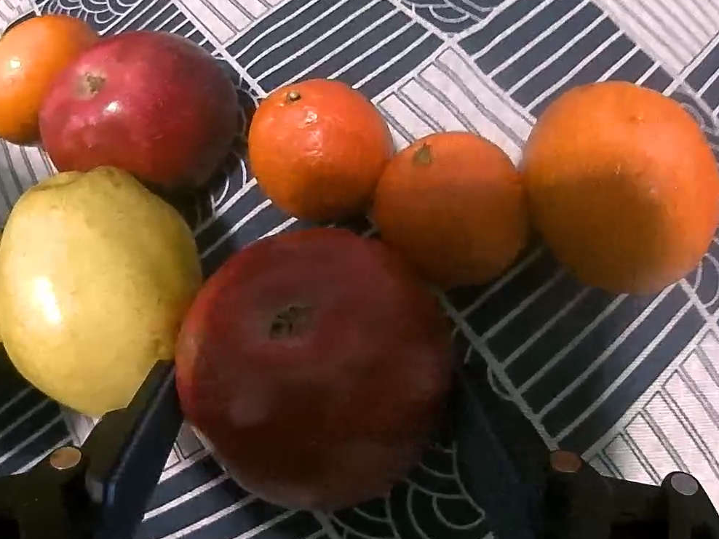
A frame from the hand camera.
Operator: Which side of the image would the big orange at <17, 72> move toward on its way to the partly hidden orange-yellow fruit at <320, 141>, the left or the right?
Robot: right
Operator: Does the partly hidden orange-yellow fruit at <320, 141> stay within the width that fits between gripper fingers opened to 5.4 cm? Yes or no?
Robot: yes
